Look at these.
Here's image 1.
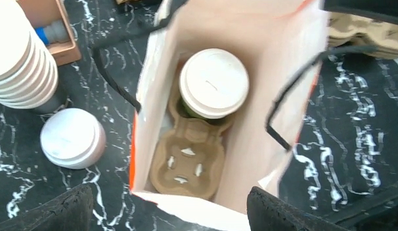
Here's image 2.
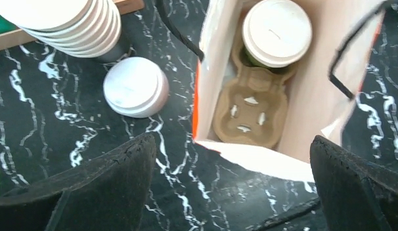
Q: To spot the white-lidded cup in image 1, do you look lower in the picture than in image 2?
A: yes
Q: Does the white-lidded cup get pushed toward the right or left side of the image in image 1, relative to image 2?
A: left
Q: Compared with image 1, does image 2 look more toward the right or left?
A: left
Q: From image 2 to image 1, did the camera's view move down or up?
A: up
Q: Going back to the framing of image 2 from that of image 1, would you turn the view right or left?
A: left
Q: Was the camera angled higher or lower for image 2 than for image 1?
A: lower
